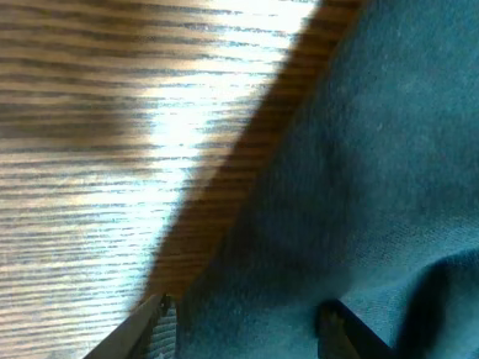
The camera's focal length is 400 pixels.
Q: You're looking through the wrist camera. How would you move to aim straight at the cloth seen at (443, 207)?
A: Correction is 60 millimeters to the right and 10 millimeters up.
Q: Robot, how far forward along the gripper's axis is the cloth seen at (443, 207) from your fingertips?
A: Around 34 millimeters forward.
